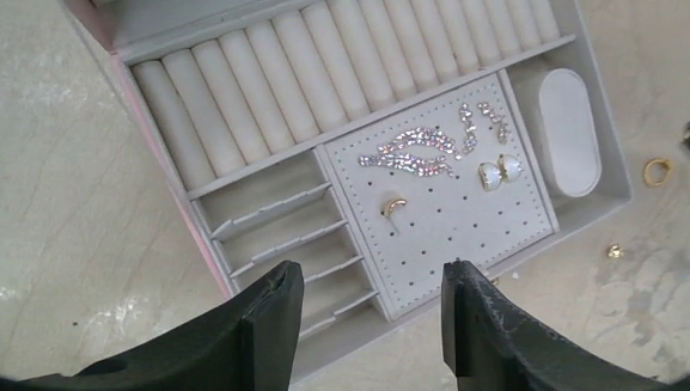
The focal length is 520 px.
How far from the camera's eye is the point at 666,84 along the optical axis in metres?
0.381

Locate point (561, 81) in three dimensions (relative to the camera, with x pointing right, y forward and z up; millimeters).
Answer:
(117, 264, 61)

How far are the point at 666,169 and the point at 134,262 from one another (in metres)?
0.393

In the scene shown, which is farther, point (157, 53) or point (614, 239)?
point (614, 239)

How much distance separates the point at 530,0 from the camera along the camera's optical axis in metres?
0.275

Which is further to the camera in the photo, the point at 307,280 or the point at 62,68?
the point at 62,68

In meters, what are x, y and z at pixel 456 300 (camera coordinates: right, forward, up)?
(0.028, 0.127, -0.026)

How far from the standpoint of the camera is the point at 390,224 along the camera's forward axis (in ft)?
0.848

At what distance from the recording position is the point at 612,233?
382 millimetres

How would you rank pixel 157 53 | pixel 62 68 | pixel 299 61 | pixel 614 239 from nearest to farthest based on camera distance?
pixel 157 53
pixel 299 61
pixel 62 68
pixel 614 239

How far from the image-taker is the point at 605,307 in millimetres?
387

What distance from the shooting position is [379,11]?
257 mm

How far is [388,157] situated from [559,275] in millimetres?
200

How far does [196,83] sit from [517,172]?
0.166 m

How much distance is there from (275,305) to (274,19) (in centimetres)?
17.1

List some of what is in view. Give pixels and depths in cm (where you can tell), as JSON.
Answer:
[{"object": "white oval cushion", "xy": [567, 132], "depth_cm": 26.8}, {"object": "gold ring", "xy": [392, 206]}]

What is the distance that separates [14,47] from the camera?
28.6 centimetres

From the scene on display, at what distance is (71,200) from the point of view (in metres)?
0.299
